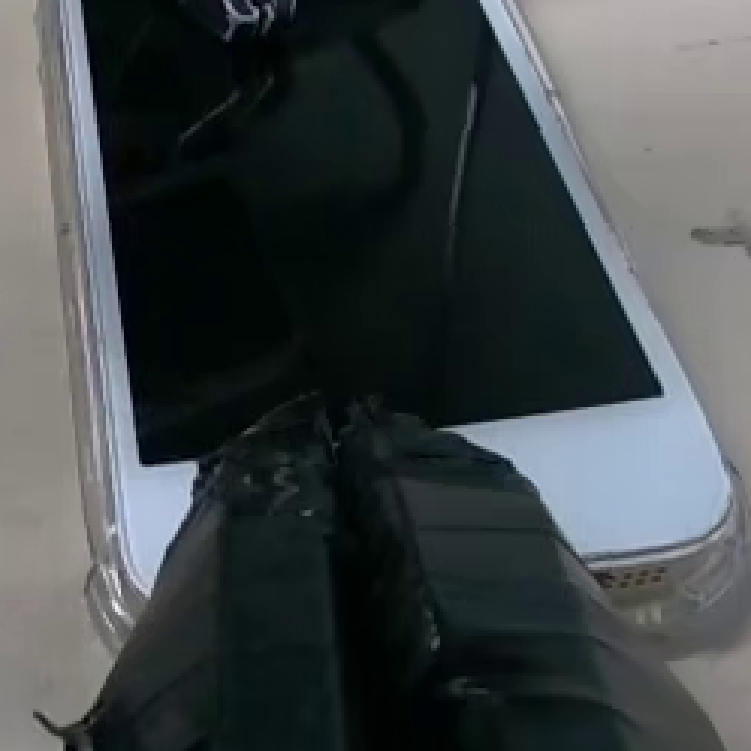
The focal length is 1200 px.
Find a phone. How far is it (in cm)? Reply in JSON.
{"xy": [282, 282], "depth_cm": 13.1}
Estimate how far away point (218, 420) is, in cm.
12.1
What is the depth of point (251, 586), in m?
0.067
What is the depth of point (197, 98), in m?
0.146
